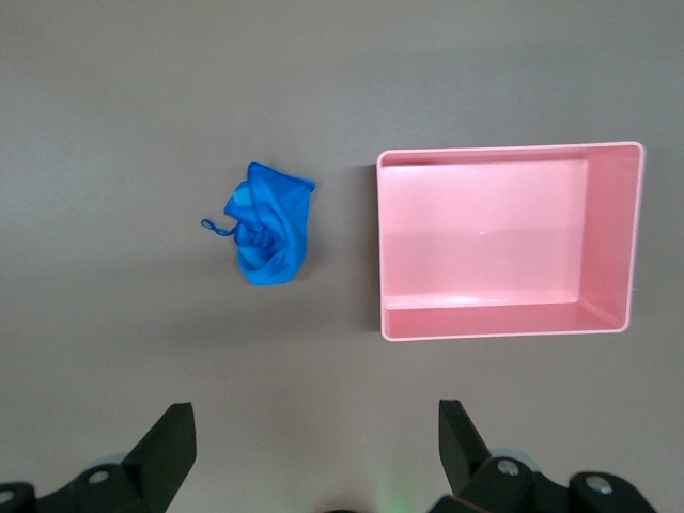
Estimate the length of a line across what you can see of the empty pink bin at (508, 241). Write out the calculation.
Actual size ≈ 33.3 cm
Edge pixels: (380, 246), (636, 237)
Apparent size = √((636 - 380)² + (246 - 237)²) = 256 px
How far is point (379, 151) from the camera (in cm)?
58.9
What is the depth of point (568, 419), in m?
0.664
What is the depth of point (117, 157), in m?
0.595
